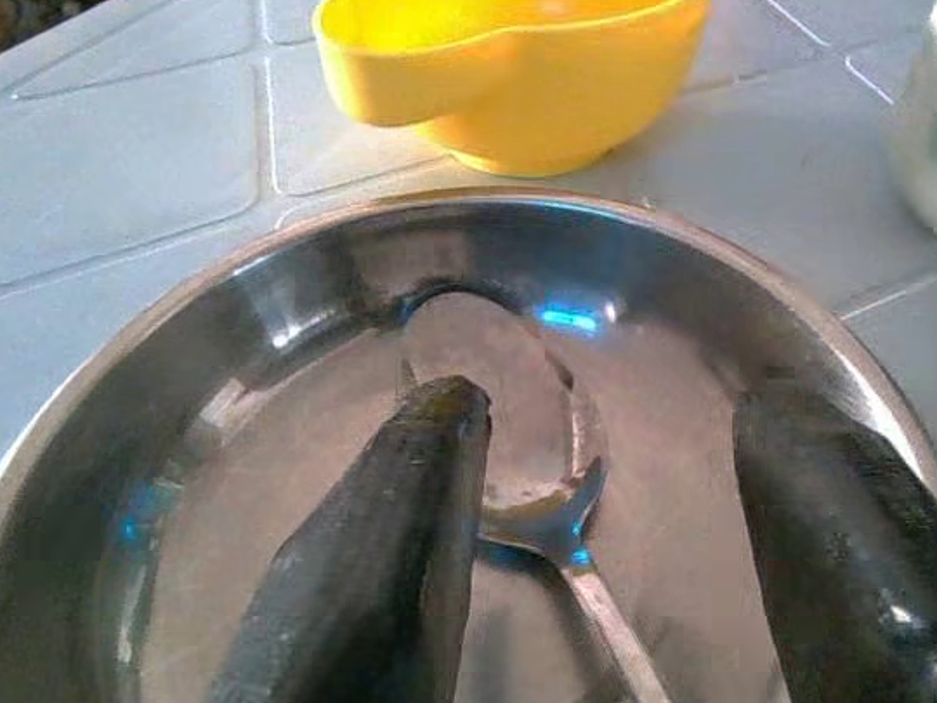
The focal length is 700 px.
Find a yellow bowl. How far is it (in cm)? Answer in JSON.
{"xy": [528, 61], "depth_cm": 16.7}
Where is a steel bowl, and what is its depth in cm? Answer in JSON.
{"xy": [146, 500], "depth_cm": 14.3}
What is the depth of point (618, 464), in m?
0.148
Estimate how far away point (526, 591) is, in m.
0.134
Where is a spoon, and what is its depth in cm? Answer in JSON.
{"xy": [542, 523], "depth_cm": 14.0}
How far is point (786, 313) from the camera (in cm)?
14.0
